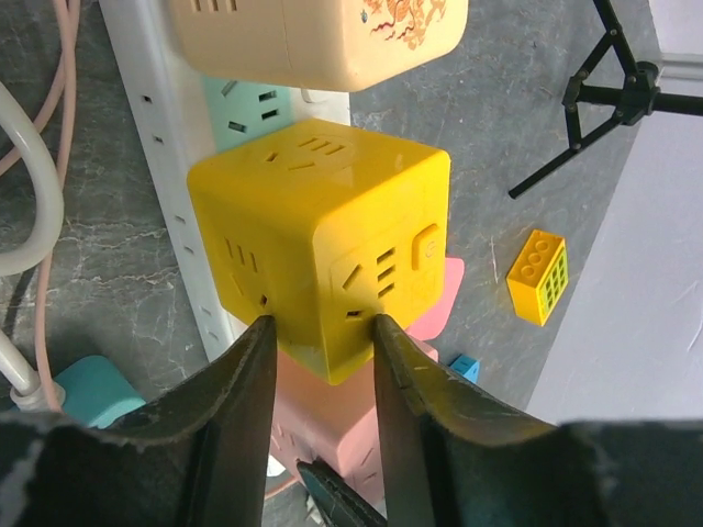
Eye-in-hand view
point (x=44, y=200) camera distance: 134mm.
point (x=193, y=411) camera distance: 76mm.
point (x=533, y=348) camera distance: 686mm.
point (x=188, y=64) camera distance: 132mm.
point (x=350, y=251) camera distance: 124mm.
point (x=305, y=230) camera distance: 113mm.
